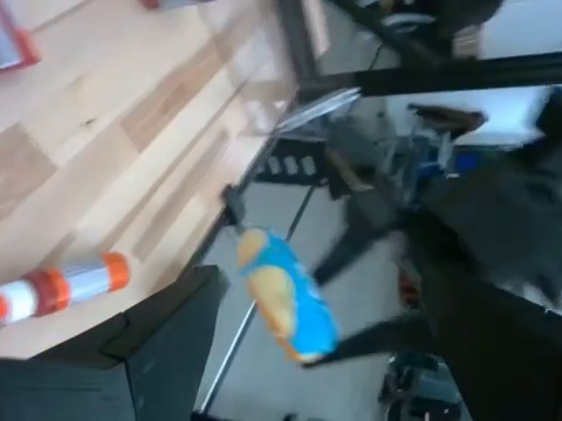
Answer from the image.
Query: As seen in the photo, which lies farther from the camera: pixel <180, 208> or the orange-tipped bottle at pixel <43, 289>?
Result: pixel <180, 208>
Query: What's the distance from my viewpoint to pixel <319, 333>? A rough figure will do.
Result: around 0.19 meters
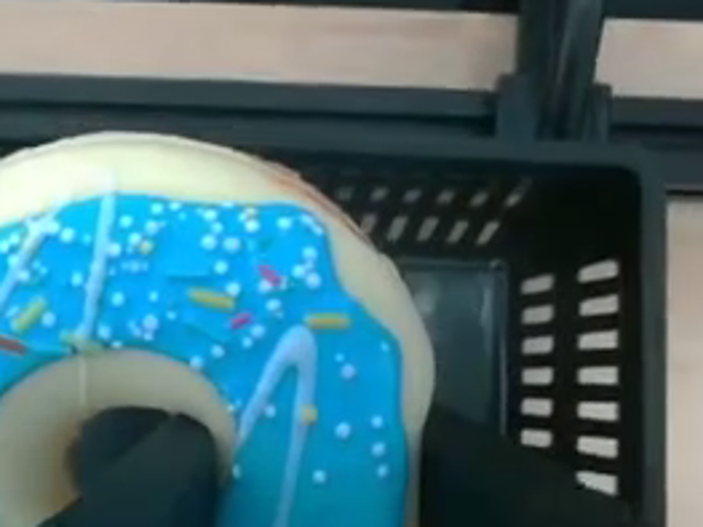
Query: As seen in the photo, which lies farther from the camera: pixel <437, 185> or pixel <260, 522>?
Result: pixel <437, 185>
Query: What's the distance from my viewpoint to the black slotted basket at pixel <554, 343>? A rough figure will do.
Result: around 0.19 meters
